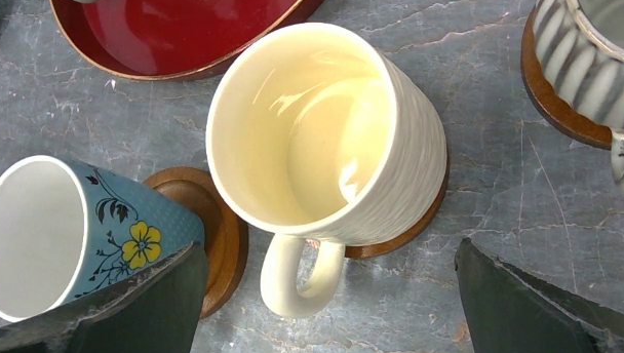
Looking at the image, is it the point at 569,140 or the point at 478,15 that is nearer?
the point at 569,140

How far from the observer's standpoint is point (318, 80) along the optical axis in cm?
24.8

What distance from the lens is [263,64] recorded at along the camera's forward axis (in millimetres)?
208

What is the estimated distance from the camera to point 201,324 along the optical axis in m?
0.302

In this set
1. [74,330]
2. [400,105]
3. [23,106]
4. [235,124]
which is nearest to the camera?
[74,330]

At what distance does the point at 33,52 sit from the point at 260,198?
340mm

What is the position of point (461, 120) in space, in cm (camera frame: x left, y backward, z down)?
(-8.7, -25.5, -3.2)

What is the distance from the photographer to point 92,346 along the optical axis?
0.080m

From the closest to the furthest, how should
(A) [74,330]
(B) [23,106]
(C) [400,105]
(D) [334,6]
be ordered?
(A) [74,330]
(C) [400,105]
(D) [334,6]
(B) [23,106]

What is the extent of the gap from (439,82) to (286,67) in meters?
0.100

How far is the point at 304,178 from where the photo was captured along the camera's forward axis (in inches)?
10.68

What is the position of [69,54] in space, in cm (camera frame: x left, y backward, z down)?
(21.4, -40.9, -10.7)

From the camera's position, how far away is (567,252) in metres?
0.220

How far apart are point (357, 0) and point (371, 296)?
0.627 ft

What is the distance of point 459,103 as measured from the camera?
258 millimetres

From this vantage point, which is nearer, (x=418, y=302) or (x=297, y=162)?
(x=418, y=302)

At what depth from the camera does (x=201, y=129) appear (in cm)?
33.3

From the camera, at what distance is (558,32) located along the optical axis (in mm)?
174

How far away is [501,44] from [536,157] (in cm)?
6.9

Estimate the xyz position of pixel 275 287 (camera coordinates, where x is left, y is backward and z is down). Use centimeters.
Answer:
(1.6, -19.4, 4.9)

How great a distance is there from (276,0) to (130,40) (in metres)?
0.135

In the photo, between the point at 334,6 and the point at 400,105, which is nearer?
the point at 400,105

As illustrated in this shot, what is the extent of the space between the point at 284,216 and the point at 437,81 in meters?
0.125
